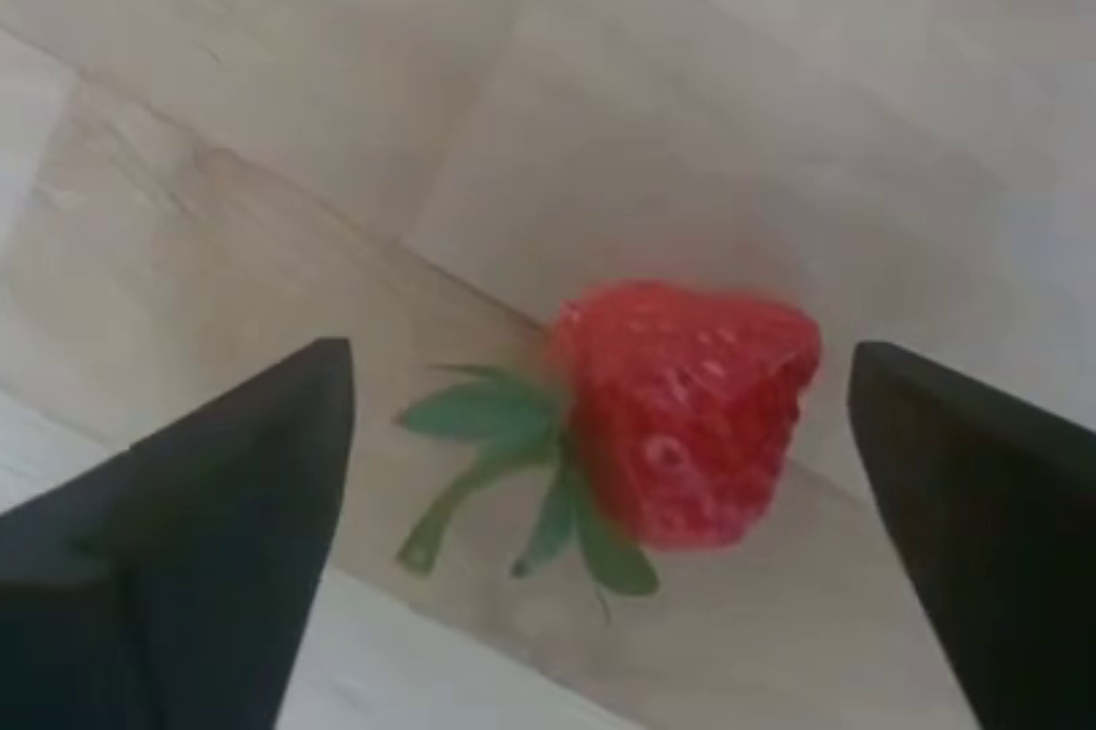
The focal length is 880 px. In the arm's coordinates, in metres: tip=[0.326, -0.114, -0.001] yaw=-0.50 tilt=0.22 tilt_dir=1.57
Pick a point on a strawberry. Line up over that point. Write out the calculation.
Strawberry: at (682, 408)
Spot straight below the gripper: (621, 397)
Error right in the image ≈ 0.007 m
Error up in the image ≈ 0.002 m
Image right, in the arm's axes = (cos(yaw), sin(yaw)) = (cos(-0.50), sin(-0.50)) = (0.878, -0.479)
Image up, in the arm's axes = (-sin(yaw), cos(yaw)) = (0.479, 0.878)
Move = error right * image right + error up * image up = 0.007 * (0.878, -0.479) + 0.002 * (0.479, 0.878) = (0.007, -0.002) m
Goal = tip + move = (0.326, -0.114) + (0.007, -0.002) = (0.333, -0.116) m
Length of the move = sqrt(0.007^2 + (-0.002)^2) = 0.007 m
Lined up to begin with (within 0.02 m)? 0.007 < 0.02, so yes
